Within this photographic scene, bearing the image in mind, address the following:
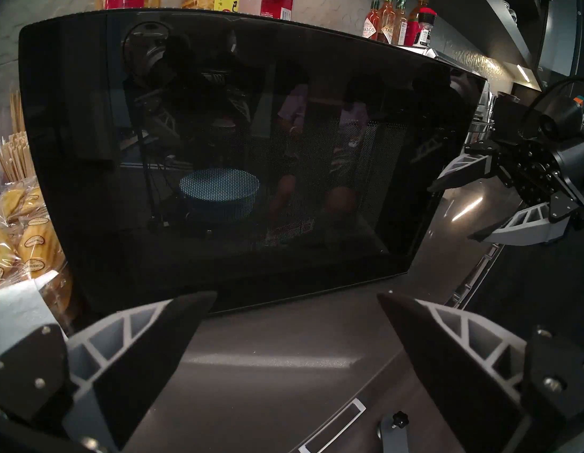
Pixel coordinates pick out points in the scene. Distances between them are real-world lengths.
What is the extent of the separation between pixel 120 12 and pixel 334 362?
35.7 cm

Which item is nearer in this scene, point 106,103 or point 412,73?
point 106,103

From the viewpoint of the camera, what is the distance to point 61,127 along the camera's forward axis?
151 millimetres

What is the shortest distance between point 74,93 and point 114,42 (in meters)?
0.043

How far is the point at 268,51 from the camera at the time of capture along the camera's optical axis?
176 millimetres

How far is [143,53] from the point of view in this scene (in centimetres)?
14.9

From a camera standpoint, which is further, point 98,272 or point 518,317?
point 518,317

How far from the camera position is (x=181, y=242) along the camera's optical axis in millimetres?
240

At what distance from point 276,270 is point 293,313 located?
6.7 centimetres

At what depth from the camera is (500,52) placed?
121.0cm

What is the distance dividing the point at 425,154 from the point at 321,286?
209mm

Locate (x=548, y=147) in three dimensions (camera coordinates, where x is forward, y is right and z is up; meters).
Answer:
(0.200, 0.246, 0.077)

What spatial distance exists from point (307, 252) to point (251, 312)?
10.5cm

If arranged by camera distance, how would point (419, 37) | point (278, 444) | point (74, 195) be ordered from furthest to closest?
1. point (419, 37)
2. point (278, 444)
3. point (74, 195)

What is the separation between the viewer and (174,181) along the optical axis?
20.6 centimetres

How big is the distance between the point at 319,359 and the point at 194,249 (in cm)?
18.1

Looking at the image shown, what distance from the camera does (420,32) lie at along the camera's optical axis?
554 mm

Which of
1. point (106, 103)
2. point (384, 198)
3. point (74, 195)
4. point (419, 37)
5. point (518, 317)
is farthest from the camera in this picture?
point (518, 317)

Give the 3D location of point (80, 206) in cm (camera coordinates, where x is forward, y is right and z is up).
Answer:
(18.6, -16.8, 1.6)

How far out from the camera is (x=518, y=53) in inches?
40.94

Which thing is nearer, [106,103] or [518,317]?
[106,103]

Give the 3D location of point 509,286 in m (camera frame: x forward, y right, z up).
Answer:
(0.885, 0.847, -0.235)

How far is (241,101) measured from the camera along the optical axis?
0.190m
